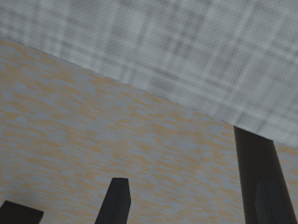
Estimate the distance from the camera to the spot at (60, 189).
Roughly 4.9 ft from the viewpoint.
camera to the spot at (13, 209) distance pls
Estimated at 5.1 ft.
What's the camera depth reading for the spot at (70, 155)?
Looks like 4.5 ft.
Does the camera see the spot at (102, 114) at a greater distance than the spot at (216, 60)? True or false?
true
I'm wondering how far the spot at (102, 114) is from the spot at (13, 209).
About 2.3 ft, straight-line.
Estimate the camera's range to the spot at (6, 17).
It's roughly 0.5 ft from the lens.
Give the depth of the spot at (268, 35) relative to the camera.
I'd estimate 0.5 ft.
